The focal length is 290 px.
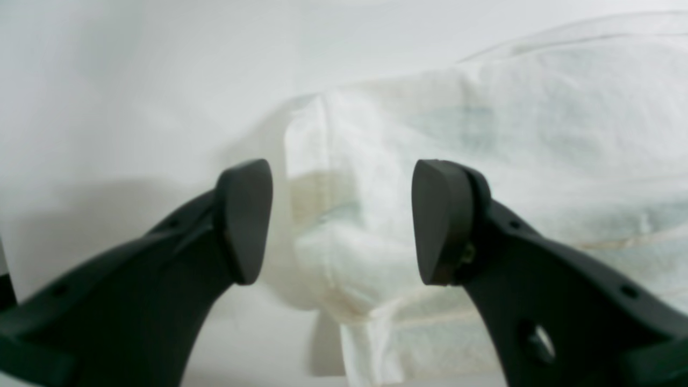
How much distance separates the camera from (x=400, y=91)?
175 millimetres

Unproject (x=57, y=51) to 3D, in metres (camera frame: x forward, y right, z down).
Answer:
(0.205, -0.210, -0.104)

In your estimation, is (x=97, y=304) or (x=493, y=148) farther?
(x=493, y=148)

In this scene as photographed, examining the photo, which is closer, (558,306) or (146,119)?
(558,306)

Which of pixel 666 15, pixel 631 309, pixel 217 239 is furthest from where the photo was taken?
pixel 666 15

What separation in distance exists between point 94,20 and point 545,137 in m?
0.31

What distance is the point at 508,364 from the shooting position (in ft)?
0.24

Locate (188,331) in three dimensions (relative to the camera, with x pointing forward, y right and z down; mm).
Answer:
(73, -40, 34)

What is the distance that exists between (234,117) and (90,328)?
16.3cm

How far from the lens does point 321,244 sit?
19.1 cm

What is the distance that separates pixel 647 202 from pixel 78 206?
14.73 inches

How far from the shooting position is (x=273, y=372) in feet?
0.67

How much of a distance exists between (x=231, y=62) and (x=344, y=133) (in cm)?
8.8

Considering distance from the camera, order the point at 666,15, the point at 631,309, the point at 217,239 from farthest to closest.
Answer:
the point at 666,15, the point at 217,239, the point at 631,309

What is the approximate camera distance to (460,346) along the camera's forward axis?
18.4 cm

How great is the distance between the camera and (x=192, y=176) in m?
0.20

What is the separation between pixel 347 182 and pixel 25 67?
0.25 meters

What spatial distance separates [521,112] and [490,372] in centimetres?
15.9

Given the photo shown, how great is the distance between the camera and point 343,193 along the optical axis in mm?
186

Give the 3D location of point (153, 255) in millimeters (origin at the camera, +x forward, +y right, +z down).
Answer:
(62, -42, 13)

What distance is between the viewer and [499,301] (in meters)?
0.07

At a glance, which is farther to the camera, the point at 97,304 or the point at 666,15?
the point at 666,15

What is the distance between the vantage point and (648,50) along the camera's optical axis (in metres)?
0.16
